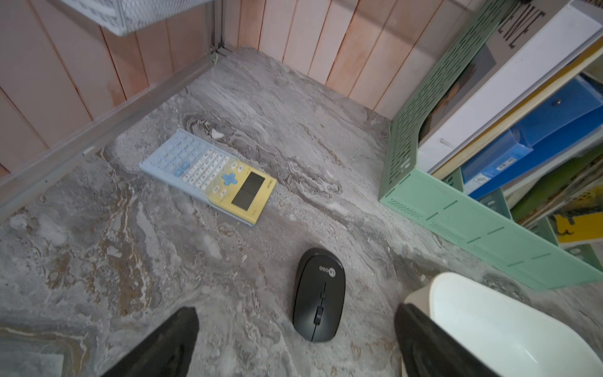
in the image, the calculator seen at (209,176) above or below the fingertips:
Above.
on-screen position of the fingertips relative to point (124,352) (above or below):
Above.
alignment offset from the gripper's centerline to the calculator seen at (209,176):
Left by 11.6 centimetres and down by 2.1 centimetres.
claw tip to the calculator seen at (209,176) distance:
23.1 centimetres.
